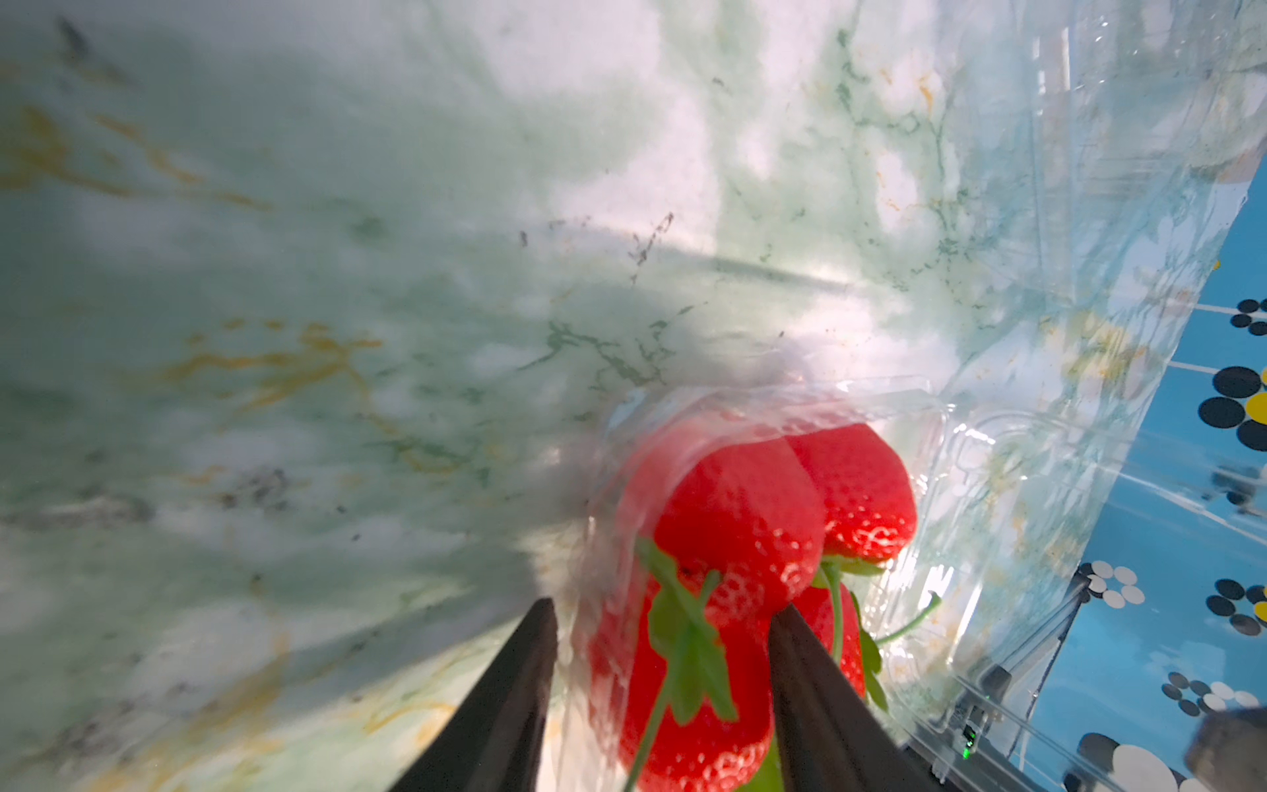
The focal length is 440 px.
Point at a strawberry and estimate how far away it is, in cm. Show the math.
Pixel: (855, 468)
Edge pixels: (838, 428), (881, 562)
Size in pixels = √((881 - 838)² + (562 - 428)²) = 141 px
True size ≈ 3.3 cm
Depth = focal length · true size / size in pixels = 440 · 3.3 / 141 = 10.3 cm
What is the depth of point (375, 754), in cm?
9.1
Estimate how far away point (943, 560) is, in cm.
23.9
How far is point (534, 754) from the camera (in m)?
0.08
